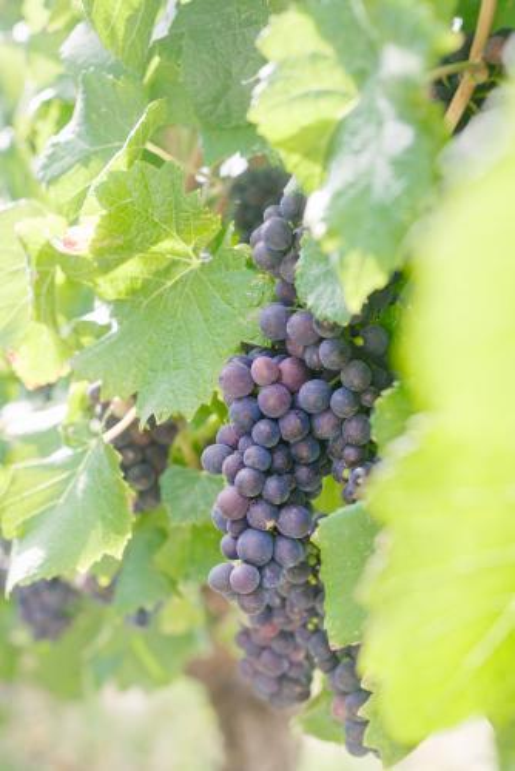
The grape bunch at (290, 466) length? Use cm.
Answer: 19.9 cm
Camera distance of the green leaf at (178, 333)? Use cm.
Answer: 70.7 cm
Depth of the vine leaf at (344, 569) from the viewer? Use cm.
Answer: 63.6 cm
